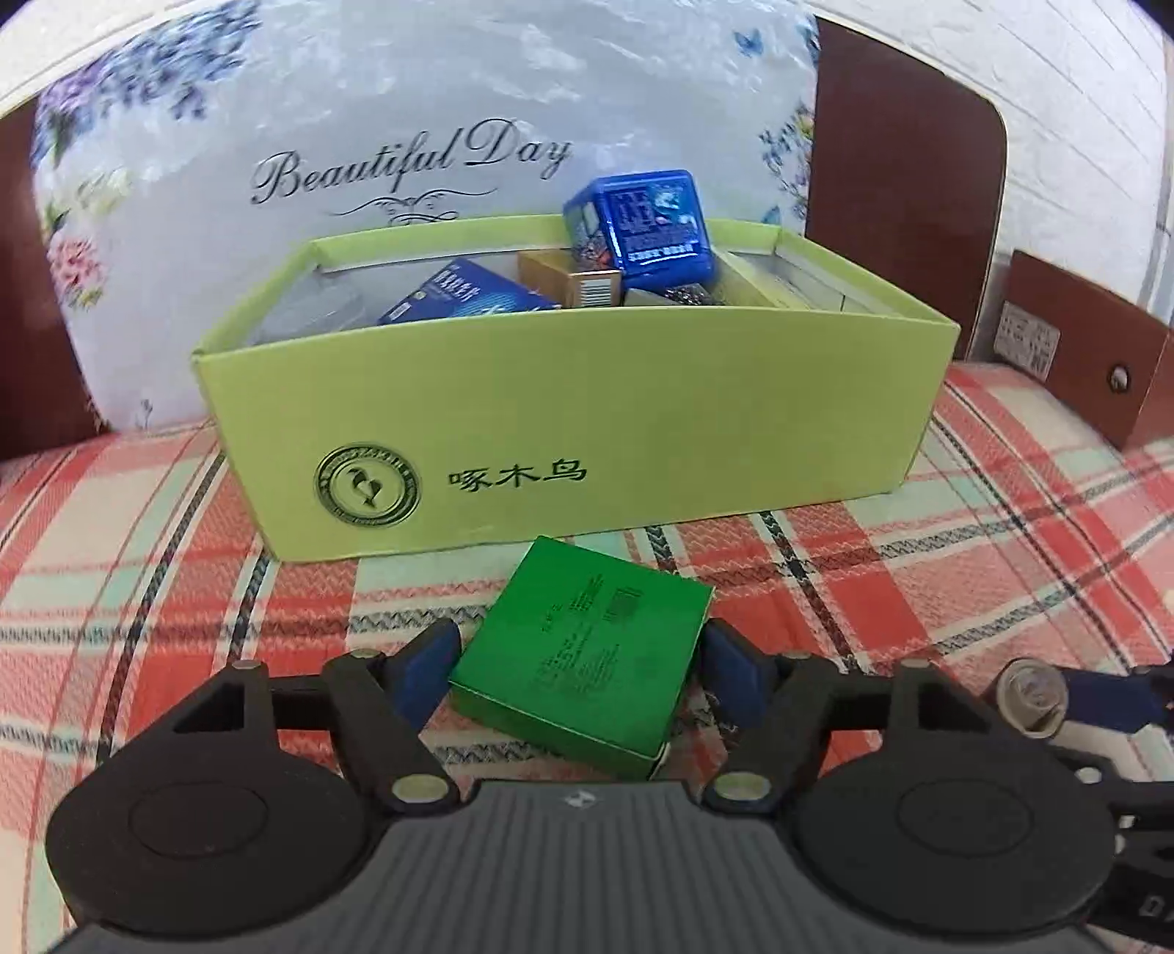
Q: Roughly where is the green packet relative to the camera, in centimetres? Use x forward, y right, z up for the axes and give x, y, z.
A: (13.5, -0.1, -4.3)
